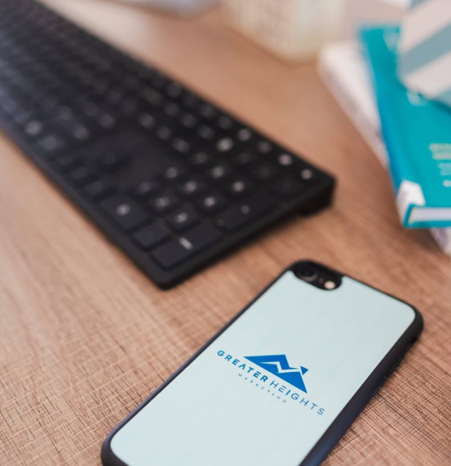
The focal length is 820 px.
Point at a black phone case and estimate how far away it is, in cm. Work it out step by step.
Position in the image: (344, 414)
Edge pixels: (107, 436), (418, 335)
Apparent size = sqrt((418 - 107)^2 + (436 - 335)^2) = 327 px
Actual size ≈ 13.1 cm
Distance from the camera = focal length * actual size / apparent size = 820 * 13.1 / 327 = 32.9 cm
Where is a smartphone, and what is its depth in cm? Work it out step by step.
Position in the image: (275, 378)
Edge pixels: (104, 464), (406, 303)
Apparent size = sqrt((406 - 104)^2 + (464 - 303)^2) = 342 px
Actual size ≈ 13.9 cm
Distance from the camera = focal length * actual size / apparent size = 820 * 13.9 / 342 = 33.3 cm
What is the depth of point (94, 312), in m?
0.382
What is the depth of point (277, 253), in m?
0.417
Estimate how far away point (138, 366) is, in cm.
35.5
